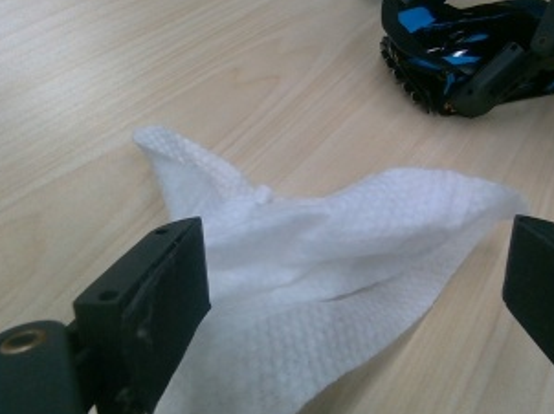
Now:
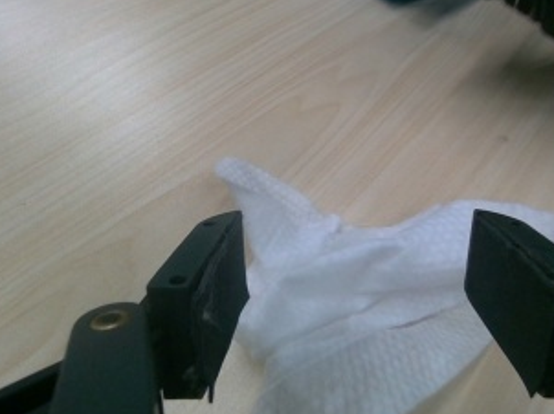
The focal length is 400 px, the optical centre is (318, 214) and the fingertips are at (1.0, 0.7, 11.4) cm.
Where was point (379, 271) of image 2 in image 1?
[304, 241]
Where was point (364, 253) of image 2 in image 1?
[287, 222]
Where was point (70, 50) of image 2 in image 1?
out of view
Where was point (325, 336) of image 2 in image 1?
[243, 309]
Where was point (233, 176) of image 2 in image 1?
[154, 144]
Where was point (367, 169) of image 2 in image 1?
[306, 141]
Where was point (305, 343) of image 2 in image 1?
[219, 316]
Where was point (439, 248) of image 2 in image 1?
[368, 215]
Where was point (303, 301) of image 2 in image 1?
[220, 273]
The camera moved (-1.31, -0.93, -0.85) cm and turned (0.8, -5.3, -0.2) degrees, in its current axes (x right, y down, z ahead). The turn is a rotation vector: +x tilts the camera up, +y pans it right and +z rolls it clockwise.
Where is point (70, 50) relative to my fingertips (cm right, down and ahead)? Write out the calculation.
In image 1: out of view, so can't triangulate
Estimated depth ≈ 25.1 cm
Right of the camera ≈ -15.7 cm
Down from the camera ≈ -10.5 cm
Offset = (right, down, depth) - fingertips = (-15.7, -10.5, 25.1) - (1.0, 0.7, 11.4) = (-16.7, -11.2, 13.7) cm
Would closing now pinch that exact spot? no
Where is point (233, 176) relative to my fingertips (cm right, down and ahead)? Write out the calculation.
In image 1: (154, 144)
Lens distortion: small
Corrected for the turn = (154, 144) rotated by (-0.8, 5.3, 0.2) degrees = (196, 151)
Shift in x = 196 - 233 = -37 px
Pixels from centre = 196 - 318 = -122 px
Depth = (focal length * move right - pixels from centre * move ahead) / shift = (400 * (-1.31) - (-122) * (-0.85)) / (-37) = (-524 - 103.7) / (-37) = -627.7 / (-37) = 17.0 cm
Right of the camera = (x - centre x) * depth / focal length = (233 - 318) * 17.0 / 400 = -3.6 cm
Down from the camera = (y - centre y) * depth / focal length = (176 - 214) * 17.0 / 400 = -1.6 cm
Offset = (right, down, depth) - fingertips = (-3.6, -1.6, 17.0) - (1.0, 0.7, 11.4) = (-4.6, -2.3, 5.6) cm
Would closing now pinch that exact spot? no
